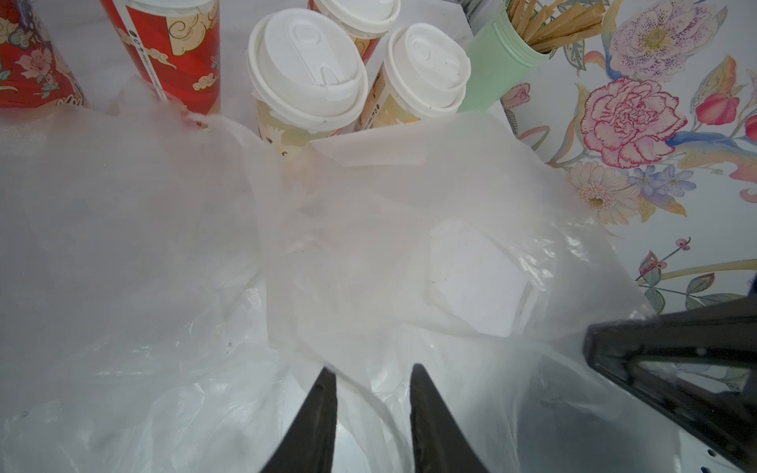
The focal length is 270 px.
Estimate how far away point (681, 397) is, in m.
0.10
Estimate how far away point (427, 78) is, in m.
0.23
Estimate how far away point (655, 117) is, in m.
0.45
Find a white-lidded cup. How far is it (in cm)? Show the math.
Pixel: (308, 77)
Opposite edges: (253, 88), (364, 69)
Apparent span = √((364 − 253)² + (88 − 69)²) = 113 px
Real span ≈ 8.1 cm
Depth = focal length × real span / apparent span = 270 × 8.1 / 113 = 19.4 cm
